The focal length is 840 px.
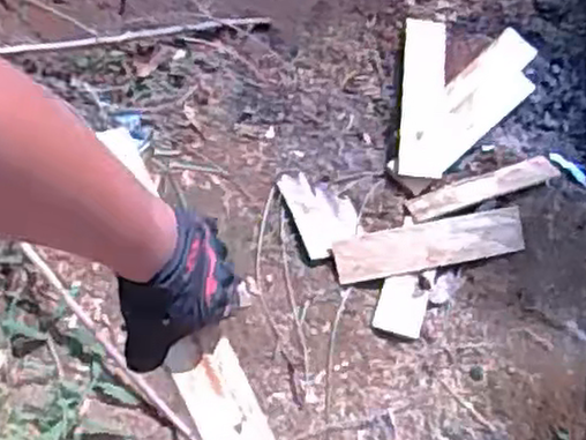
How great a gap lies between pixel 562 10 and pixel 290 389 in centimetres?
115.8

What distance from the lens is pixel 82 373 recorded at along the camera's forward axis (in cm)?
140.0

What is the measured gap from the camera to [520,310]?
1625mm

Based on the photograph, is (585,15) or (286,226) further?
(585,15)

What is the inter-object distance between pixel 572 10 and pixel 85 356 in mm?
1405

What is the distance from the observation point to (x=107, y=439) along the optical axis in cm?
136.3

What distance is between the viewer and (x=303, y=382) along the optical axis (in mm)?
1528

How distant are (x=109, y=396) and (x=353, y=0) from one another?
1.045 meters

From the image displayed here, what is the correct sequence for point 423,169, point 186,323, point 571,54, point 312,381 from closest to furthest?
point 186,323, point 312,381, point 423,169, point 571,54

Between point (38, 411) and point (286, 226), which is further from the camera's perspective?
point (286, 226)

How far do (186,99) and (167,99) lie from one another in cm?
3.8

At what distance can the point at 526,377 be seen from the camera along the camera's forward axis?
1571mm

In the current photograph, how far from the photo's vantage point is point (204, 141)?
168.9 cm

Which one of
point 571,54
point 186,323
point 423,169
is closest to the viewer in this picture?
point 186,323

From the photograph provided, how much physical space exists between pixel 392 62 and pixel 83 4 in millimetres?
683

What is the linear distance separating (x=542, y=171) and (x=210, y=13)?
0.777 m

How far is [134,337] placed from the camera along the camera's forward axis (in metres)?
0.644

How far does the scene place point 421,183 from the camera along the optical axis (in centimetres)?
177.9

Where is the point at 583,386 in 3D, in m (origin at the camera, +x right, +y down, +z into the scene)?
(0.543, 0.311, 1.556)

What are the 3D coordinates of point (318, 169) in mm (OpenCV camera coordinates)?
(55, -106, 1749)

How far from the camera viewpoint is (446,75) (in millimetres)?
1887

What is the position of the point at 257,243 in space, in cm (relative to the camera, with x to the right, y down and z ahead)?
(-6.8, 4.5, 163.3)

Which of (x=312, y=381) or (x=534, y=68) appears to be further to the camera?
(x=534, y=68)
